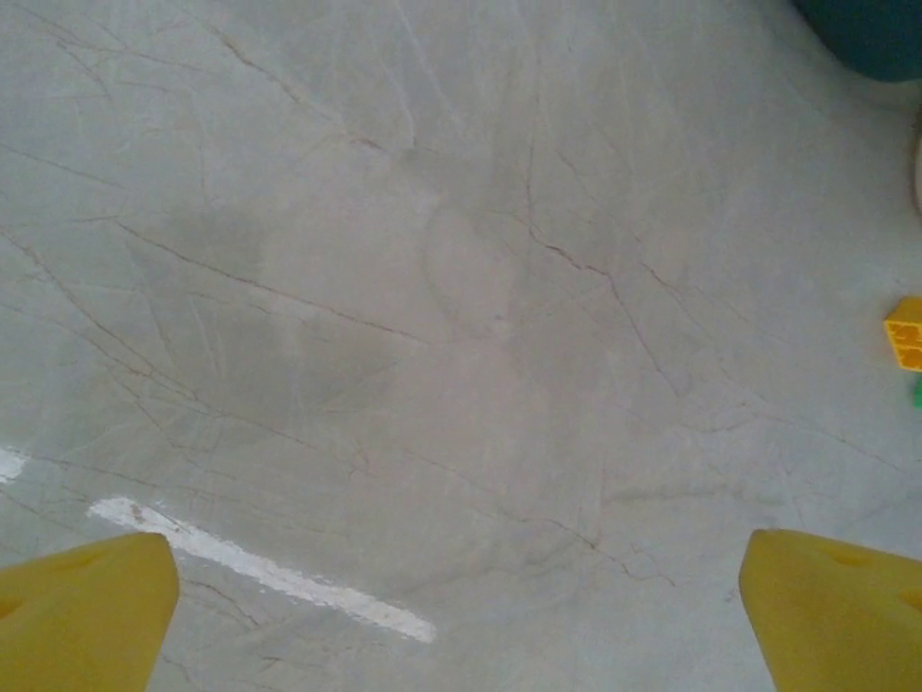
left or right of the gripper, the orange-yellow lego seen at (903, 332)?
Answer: It's right for the orange-yellow lego seen at (903, 332).
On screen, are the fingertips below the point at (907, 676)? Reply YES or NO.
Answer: NO.
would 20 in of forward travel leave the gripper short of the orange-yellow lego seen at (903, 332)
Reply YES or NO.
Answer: NO
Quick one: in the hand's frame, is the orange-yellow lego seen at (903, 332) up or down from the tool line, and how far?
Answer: Shift 1.5 in down.
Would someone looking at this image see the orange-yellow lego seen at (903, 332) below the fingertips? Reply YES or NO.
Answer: NO.
